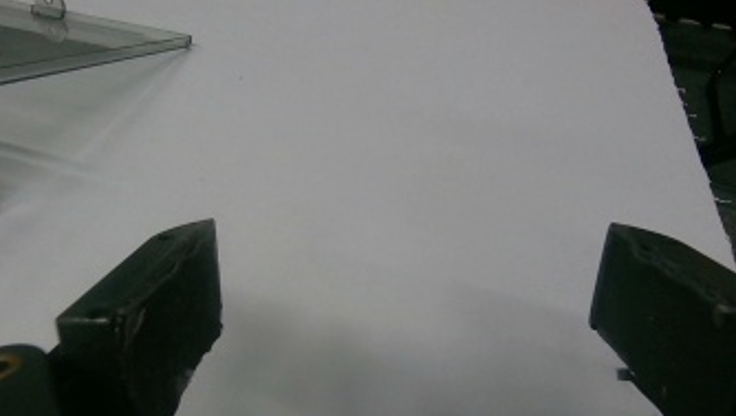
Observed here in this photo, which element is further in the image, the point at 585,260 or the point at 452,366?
the point at 585,260

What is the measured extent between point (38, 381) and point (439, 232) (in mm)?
136

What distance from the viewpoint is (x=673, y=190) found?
20.1 centimetres

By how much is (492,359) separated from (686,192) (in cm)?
12.5

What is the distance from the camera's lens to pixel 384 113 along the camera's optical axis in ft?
0.74

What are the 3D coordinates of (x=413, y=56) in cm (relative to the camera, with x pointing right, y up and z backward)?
(2.5, 8.3, -26.6)

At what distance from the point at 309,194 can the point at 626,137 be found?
0.15 m

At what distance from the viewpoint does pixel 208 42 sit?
0.26 meters

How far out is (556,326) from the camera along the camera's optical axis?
14.8cm

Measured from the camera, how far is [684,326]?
0.238 feet

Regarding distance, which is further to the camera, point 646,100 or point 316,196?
point 646,100

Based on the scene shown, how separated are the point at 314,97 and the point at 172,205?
0.09m

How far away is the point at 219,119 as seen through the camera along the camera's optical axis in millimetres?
211

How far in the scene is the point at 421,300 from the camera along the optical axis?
5.96 inches

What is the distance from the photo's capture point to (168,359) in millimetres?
72

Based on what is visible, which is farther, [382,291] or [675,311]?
[382,291]

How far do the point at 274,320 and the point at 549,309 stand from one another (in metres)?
0.09

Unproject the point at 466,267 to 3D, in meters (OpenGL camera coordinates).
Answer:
(0.033, -0.020, -0.163)

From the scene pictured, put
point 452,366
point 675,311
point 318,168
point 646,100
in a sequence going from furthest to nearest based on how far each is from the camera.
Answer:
point 646,100
point 318,168
point 452,366
point 675,311

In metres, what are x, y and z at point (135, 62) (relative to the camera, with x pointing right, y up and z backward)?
(-0.117, 0.073, -0.241)

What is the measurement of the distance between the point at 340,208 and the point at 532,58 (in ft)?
0.54

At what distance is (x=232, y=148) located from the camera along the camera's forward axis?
0.649ft

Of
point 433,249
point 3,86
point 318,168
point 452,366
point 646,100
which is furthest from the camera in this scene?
point 646,100
